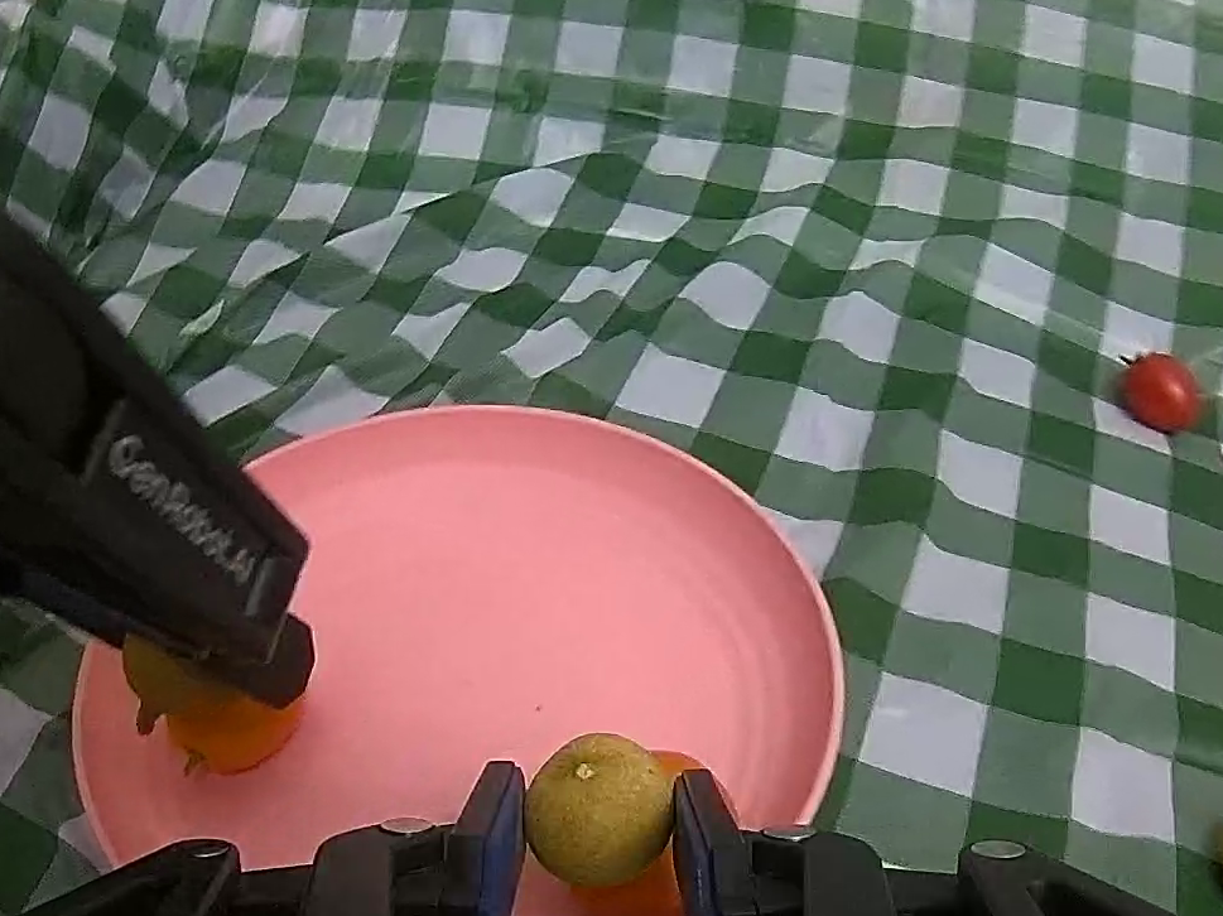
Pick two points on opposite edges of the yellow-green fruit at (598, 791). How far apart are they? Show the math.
Real size ≈ 2.3 cm
Edge pixels: (598, 733), (598, 886)
Size in pixels = 886 − 733 = 153 px
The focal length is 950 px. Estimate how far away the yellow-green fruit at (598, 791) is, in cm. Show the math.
Depth = focal length × real size / size in pixels = 950 × 2.3 / 153 = 14.3 cm
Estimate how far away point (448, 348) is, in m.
0.361
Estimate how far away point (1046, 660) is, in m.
0.261
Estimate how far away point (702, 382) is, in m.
0.349
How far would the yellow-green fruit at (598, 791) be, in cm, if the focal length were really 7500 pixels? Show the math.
Depth = focal length × real size / size in pixels = 7500 × 2.3 / 153 = 112.7 cm
